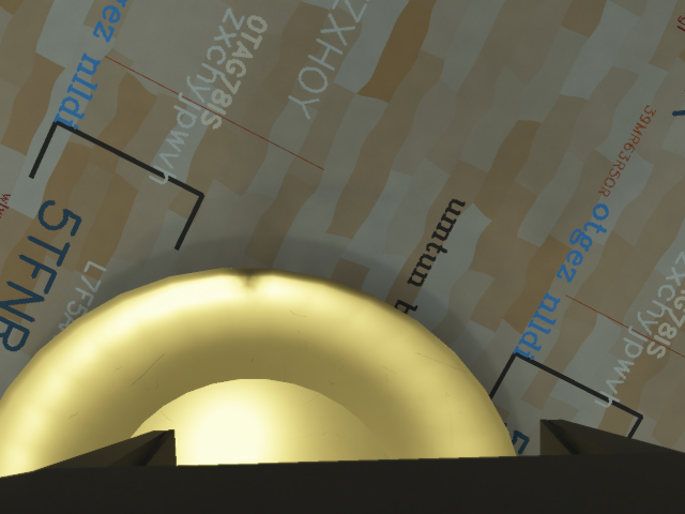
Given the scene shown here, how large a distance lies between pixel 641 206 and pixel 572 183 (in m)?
0.027

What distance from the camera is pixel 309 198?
0.207 meters

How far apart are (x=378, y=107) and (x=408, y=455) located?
0.412 ft

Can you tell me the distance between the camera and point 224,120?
0.665 ft

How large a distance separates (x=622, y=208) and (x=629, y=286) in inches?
1.14

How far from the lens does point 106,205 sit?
20.5cm

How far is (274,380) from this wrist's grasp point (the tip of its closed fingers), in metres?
0.080

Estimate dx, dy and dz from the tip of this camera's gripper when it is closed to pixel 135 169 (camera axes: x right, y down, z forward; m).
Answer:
(-0.076, -0.077, 0.068)

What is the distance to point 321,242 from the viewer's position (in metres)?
0.209

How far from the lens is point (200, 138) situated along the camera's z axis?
0.667 feet

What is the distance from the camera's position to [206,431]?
0.213 m

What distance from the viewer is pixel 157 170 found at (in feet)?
0.670

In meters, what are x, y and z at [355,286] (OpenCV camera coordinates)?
(0.005, 0.011, 0.211)

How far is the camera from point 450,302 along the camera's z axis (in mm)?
213

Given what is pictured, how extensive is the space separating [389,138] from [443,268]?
0.165ft

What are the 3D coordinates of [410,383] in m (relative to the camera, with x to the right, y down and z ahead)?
(0.024, 0.044, 0.204)

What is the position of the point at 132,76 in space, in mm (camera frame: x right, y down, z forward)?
(-72, -62, 200)

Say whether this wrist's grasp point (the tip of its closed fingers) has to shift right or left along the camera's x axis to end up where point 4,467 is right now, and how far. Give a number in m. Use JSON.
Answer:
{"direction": "left", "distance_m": 0.120}

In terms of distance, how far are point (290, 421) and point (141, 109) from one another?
0.122 metres

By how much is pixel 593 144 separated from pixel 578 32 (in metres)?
0.039

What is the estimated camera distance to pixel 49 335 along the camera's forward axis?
8.29 inches
